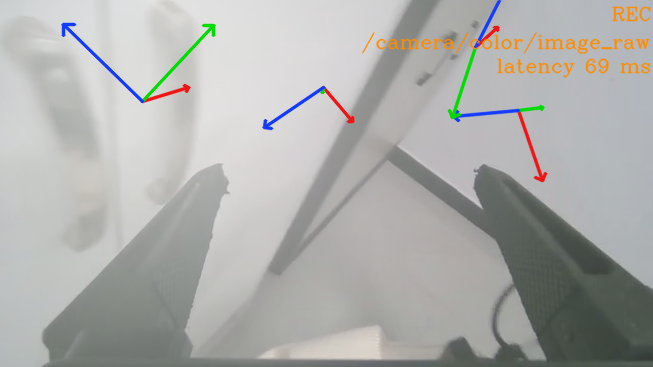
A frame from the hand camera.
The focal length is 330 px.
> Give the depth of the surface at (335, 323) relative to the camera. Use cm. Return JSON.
{"result_cm": 77.1}
